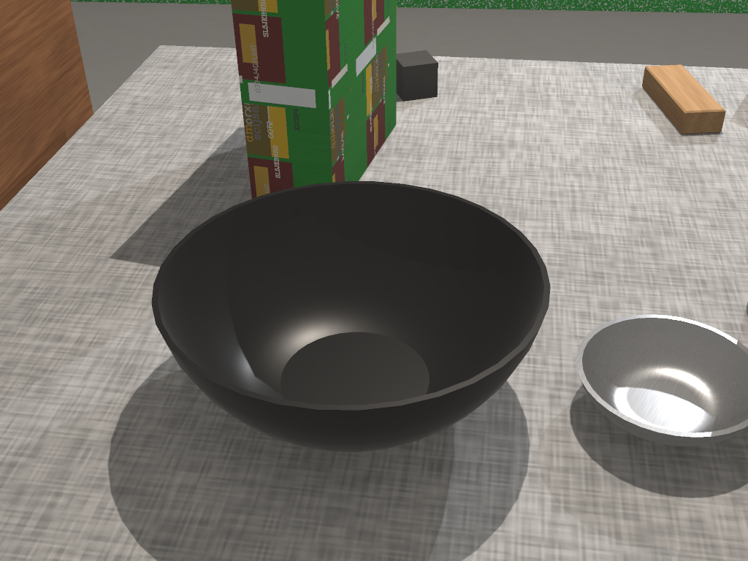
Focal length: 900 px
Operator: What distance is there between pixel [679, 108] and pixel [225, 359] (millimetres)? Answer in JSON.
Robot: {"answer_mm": 451}
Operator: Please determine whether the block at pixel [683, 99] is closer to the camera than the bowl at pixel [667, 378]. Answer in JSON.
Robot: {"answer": false}
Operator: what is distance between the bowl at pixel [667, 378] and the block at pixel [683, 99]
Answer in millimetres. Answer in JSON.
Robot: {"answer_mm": 340}
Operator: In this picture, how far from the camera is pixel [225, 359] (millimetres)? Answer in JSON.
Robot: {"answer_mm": 473}
